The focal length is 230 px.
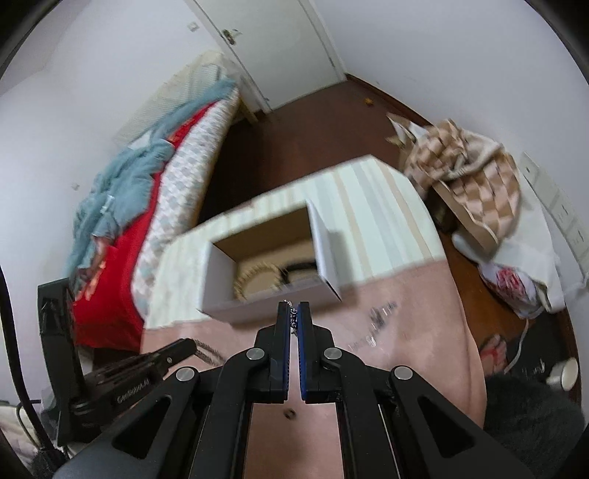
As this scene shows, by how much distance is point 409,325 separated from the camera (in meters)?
0.222

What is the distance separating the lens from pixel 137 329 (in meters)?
0.516

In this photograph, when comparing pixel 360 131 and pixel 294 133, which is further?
pixel 294 133

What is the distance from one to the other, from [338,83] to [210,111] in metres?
1.376

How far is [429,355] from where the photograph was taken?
7.60 inches

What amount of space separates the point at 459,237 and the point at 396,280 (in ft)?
1.660

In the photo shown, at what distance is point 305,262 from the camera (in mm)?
309

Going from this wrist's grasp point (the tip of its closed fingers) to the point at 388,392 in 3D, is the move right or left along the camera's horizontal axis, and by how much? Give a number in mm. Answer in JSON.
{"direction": "right", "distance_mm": 30}

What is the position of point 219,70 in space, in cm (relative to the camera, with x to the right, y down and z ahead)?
(-63.4, -155.3, 143.6)

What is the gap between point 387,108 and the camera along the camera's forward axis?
1204mm

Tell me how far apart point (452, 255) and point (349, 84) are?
1885mm

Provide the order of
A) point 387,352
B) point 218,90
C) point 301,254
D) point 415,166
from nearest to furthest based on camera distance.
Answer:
point 387,352 → point 301,254 → point 415,166 → point 218,90

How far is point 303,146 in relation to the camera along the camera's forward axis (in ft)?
4.351

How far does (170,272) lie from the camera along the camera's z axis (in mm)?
469

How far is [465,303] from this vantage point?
0.524 meters

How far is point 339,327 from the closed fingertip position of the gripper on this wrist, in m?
0.150

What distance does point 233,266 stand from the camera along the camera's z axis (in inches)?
14.87

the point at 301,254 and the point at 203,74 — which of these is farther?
the point at 203,74

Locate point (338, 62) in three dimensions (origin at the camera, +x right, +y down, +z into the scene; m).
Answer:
(0.436, -1.797, 1.583)

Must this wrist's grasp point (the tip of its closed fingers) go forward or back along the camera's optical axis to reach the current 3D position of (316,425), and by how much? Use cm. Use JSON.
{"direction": "forward", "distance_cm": 7.3}

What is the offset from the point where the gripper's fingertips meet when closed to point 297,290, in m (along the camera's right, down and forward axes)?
(0.003, 0.007, 0.111)

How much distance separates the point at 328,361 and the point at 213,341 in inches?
11.93

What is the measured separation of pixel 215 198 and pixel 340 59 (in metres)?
1.764

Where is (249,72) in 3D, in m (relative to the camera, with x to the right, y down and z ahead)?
(-0.403, -1.651, 1.604)

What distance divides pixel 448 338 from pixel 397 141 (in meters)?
0.775

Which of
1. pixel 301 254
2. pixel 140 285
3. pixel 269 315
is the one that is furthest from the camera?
pixel 140 285

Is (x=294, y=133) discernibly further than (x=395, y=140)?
Yes
